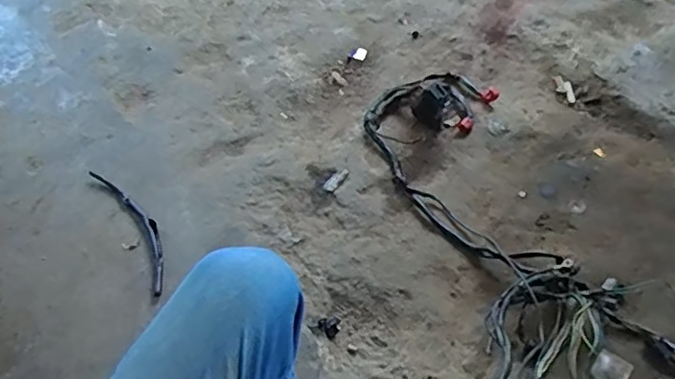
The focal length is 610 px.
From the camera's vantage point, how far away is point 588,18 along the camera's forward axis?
1.293 metres

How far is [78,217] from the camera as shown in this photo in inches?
39.28

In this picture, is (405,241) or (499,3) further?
(499,3)

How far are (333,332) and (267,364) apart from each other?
1.326ft

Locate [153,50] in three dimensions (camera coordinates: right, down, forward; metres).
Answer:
(-0.368, -0.278, 1.223)

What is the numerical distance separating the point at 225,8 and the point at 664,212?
3.103ft

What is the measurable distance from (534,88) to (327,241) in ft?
1.722

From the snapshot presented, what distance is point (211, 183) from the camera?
1031 mm

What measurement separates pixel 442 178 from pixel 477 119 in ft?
0.471

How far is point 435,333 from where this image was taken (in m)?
0.889

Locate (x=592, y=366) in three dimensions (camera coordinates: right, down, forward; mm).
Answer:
(344, 239, 824)

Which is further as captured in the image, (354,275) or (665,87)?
(665,87)

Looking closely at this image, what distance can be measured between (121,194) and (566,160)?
30.04 inches

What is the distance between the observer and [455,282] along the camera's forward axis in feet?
3.034

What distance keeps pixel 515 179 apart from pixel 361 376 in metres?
0.431

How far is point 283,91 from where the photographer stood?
1.187m

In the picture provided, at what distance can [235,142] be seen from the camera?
1103 mm

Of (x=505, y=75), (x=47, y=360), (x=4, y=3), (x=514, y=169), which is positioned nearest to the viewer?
(x=47, y=360)

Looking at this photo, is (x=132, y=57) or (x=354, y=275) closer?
(x=354, y=275)

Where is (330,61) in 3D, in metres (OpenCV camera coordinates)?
(-0.014, -0.260, 1.237)

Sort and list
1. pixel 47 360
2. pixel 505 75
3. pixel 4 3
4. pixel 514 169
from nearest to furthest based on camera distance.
pixel 47 360 < pixel 514 169 < pixel 505 75 < pixel 4 3

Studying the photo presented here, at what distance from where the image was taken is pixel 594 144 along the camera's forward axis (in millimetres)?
1089

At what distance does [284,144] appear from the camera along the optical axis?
3.613 feet
